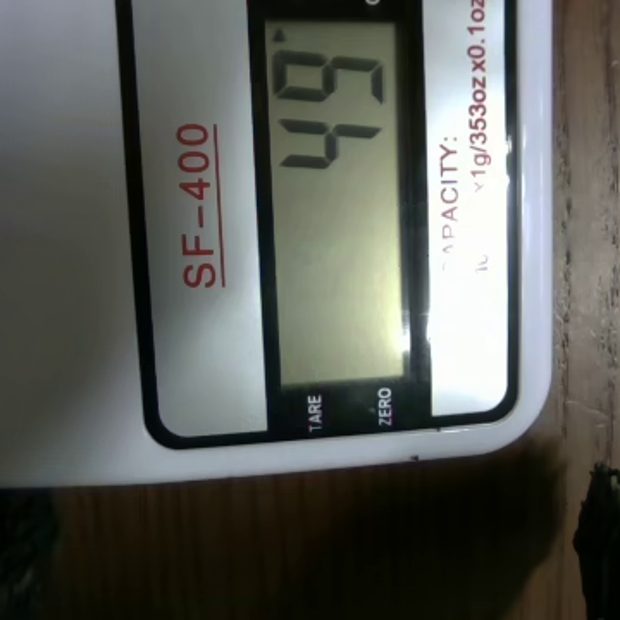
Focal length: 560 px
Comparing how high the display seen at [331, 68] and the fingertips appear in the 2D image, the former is higher.
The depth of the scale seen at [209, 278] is 83 mm.
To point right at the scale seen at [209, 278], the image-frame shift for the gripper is up.
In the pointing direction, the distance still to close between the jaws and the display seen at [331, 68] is 20 mm.
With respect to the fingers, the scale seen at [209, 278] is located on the left.
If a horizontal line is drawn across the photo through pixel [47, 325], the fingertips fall below it.
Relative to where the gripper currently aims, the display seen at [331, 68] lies 2 mm right and 68 mm up.
